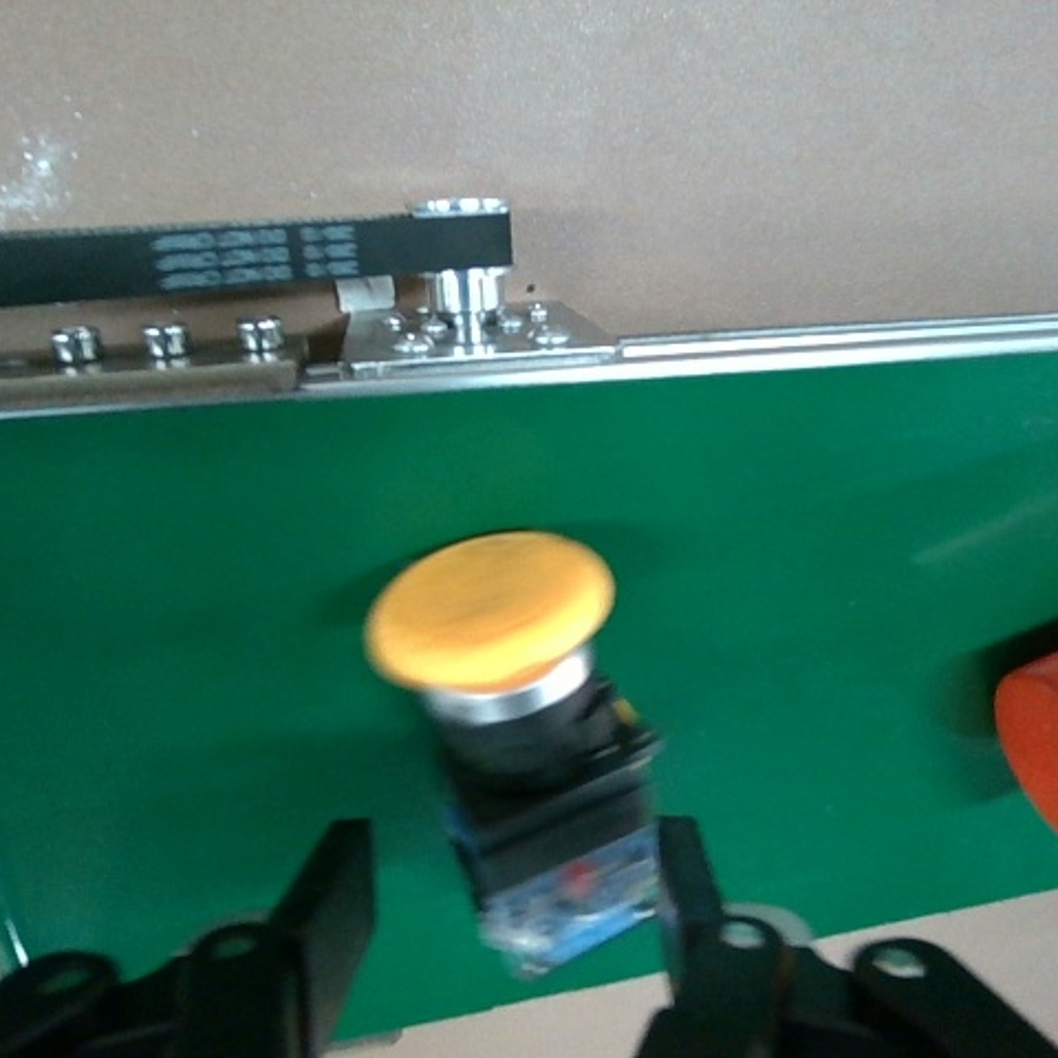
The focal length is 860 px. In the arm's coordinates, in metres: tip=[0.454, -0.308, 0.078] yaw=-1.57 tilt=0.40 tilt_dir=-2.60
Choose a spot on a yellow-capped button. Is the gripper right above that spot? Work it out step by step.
Yellow-capped button: at (497, 640)
Where the gripper would land: (515, 861)
Gap right in the image ≈ -0.001 m
Gap up in the image ≈ 0.050 m
Image right, in the arm's axes = (cos(yaw), sin(yaw)) = (cos(-1.57), sin(-1.57)) = (0.001, -1.000)
Image up, in the arm's axes = (-sin(yaw), cos(yaw)) = (1.000, 0.001)
Move = gap right * image right + gap up * image up = -0.001 * (0.001, -1.000) + 0.050 * (1.000, 0.001) = (0.050, 0.001) m
Target = tip + move = (0.454, -0.308) + (0.050, 0.001) = (0.504, -0.307) m
Length of the move = sqrt(0.050^2 + 0.001^2) = 0.050 m
Lined up (within 0.02 m)? 0.050 >= 0.02, so no
